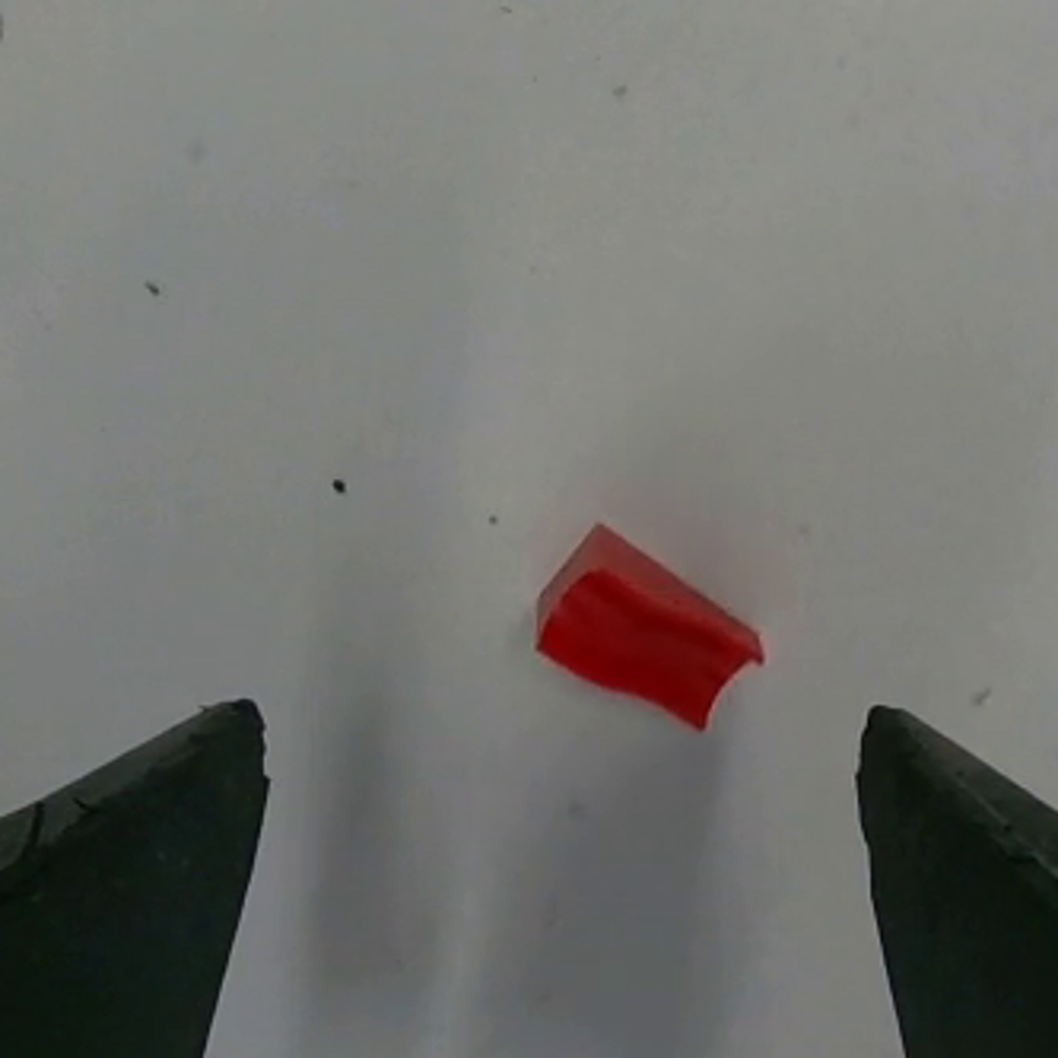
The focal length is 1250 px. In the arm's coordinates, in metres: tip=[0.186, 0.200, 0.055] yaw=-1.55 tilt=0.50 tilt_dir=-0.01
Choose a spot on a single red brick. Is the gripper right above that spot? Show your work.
Single red brick: at (646, 627)
Going straight down, the gripper lands at: (560, 629)
Offset right in the picture ~ 0.012 m
Offset up in the picture ~ 0.000 m
Picture right, in the arm's axes = (cos(yaw), sin(yaw)) = (cos(-1.55), sin(-1.55)) = (0.021, -1.000)
Picture up, in the arm's axes = (-sin(yaw), cos(yaw)) = (1.000, 0.021)
Move = offset right * picture right + offset up * picture up = 0.012 * (0.021, -1.000) + 0.000 * (1.000, 0.021) = (0.000, -0.012) m
Target = tip + move = (0.186, 0.200) + (0.000, -0.012) = (0.186, 0.188) m
Distance to move = sqrt(0.000**2 + (-0.012)**2) = 0.012 m
Lined up (within 0.02 m)? 0.012 < 0.02, so yes
